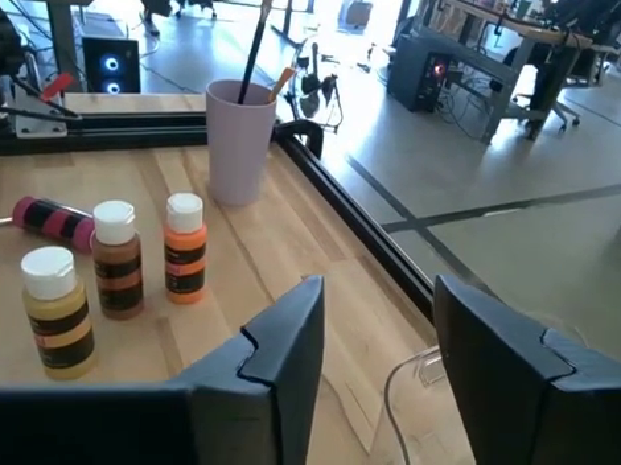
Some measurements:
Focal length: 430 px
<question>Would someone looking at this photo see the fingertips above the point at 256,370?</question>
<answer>Yep.</answer>
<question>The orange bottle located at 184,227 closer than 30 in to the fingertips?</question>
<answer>yep</answer>
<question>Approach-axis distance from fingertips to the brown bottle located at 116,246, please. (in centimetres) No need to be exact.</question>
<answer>Around 19 cm forward.</answer>
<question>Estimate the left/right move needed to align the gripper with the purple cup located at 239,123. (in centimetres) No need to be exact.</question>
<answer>My estimate is 13 cm to the left.</answer>
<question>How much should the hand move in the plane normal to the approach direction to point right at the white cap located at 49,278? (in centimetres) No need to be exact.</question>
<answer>The alignment correction needed for the white cap located at 49,278 in the gripper frame is 19 cm to the left and 6 cm down.</answer>
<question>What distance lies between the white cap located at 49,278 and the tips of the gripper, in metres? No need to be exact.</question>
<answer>My estimate: 0.24 m.</answer>
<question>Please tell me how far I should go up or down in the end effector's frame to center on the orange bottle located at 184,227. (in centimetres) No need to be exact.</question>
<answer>It's 7 cm down in the gripper's frame.</answer>
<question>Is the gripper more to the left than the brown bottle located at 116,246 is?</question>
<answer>nope</answer>
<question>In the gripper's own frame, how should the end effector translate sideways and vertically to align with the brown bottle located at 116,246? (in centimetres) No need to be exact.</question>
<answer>Move 18 cm to the left and 7 cm down.</answer>
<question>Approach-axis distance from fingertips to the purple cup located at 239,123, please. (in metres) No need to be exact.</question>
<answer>0.37 m in the pointing direction.</answer>
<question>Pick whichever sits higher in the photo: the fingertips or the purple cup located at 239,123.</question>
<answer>The purple cup located at 239,123 is higher in the photo.</answer>
